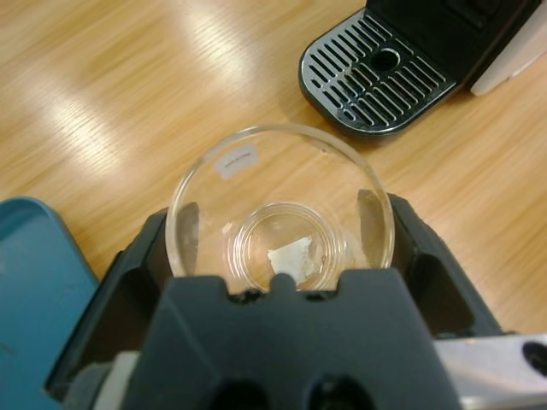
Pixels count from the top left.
What's the distance to the surface at x=20, y=211 from the camera position? Tell me briefly.
Around 6.6 inches.
What's nearer the camera in this picture, the surface at x=315, y=73 or the surface at x=112, y=306? Answer in a sentence.
The surface at x=112, y=306 is in front.
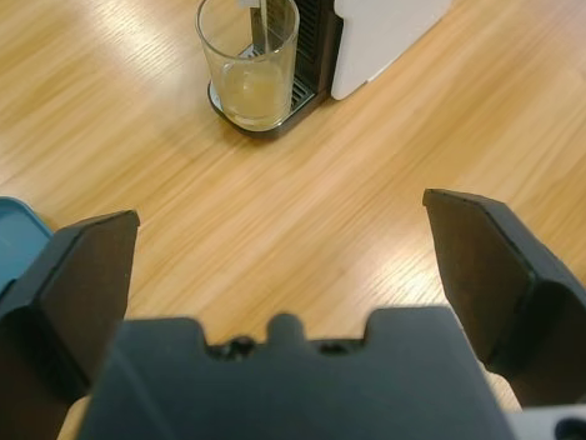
What's the distance to the coffee at x=254, y=89 from the camera position? Tell me briefly.
Around 11.3 inches.
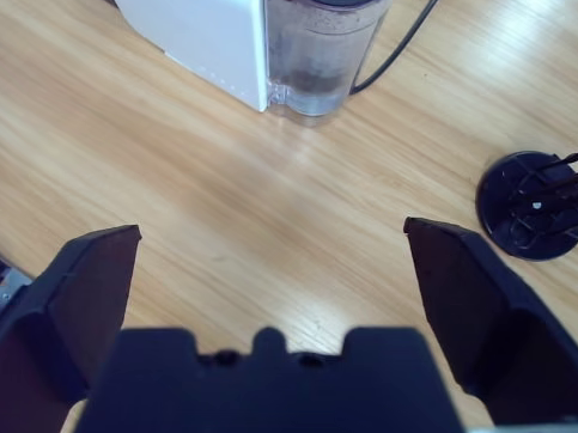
What's the distance to the stand at x=531, y=206 from the camera position? Tell me briefly.
Around 14.3 inches.
